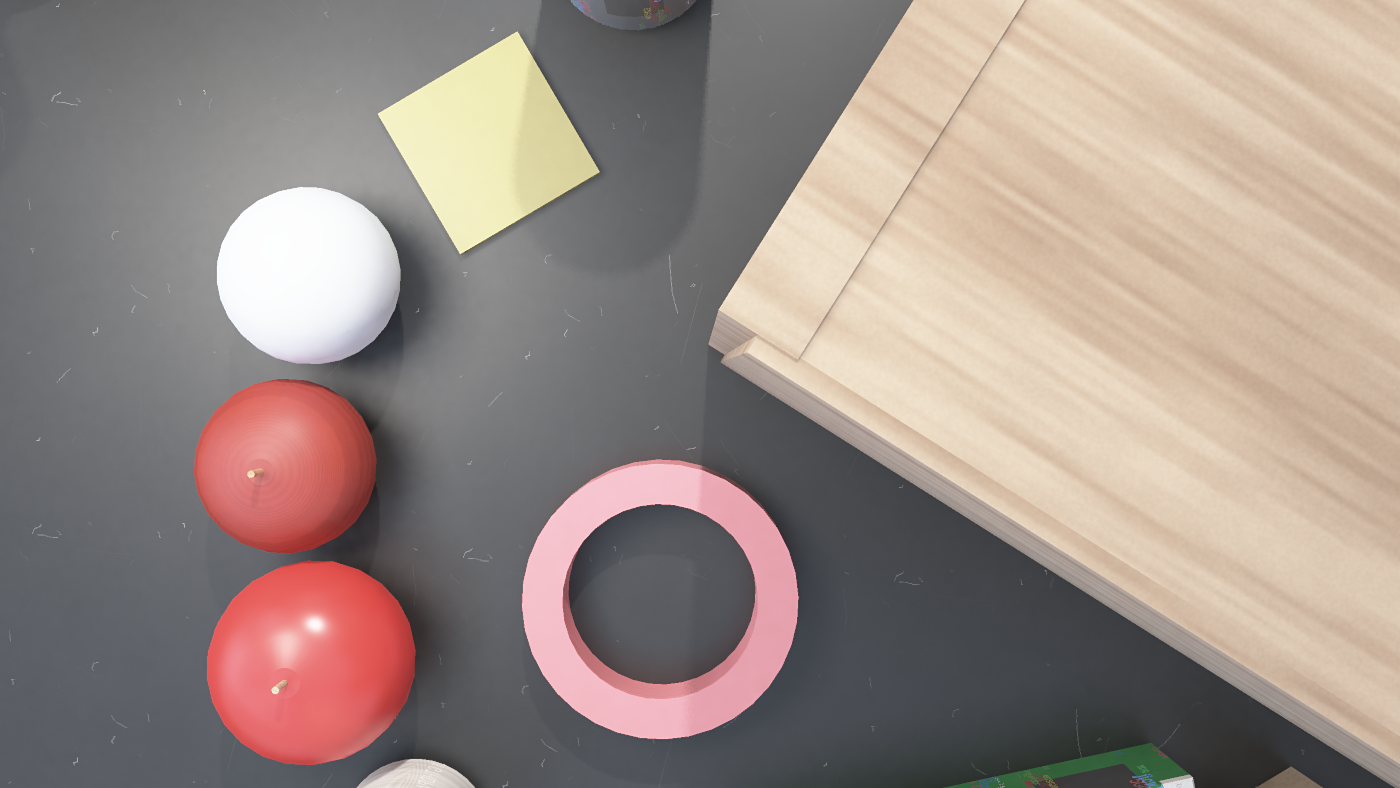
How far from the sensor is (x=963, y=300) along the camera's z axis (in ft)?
0.732

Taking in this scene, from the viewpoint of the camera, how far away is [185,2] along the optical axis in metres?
0.530

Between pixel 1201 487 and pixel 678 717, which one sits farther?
pixel 678 717

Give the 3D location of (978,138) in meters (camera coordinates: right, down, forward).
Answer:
(0.047, -0.043, 0.223)

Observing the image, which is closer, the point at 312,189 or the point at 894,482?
the point at 312,189

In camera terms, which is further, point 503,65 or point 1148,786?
point 503,65

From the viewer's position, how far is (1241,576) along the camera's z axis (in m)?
0.224

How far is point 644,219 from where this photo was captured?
532 mm

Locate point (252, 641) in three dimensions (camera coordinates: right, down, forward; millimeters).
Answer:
(-159, 88, 469)

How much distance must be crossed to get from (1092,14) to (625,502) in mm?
321

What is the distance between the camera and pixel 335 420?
487 millimetres

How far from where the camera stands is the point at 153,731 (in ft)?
1.758

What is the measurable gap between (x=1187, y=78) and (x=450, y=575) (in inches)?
15.11

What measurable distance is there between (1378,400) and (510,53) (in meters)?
0.384

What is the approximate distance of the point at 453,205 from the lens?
1.733 ft

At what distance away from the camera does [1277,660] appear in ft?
0.736

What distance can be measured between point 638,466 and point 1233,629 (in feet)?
1.010

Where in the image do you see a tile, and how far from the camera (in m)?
[489, 143], 0.528 m
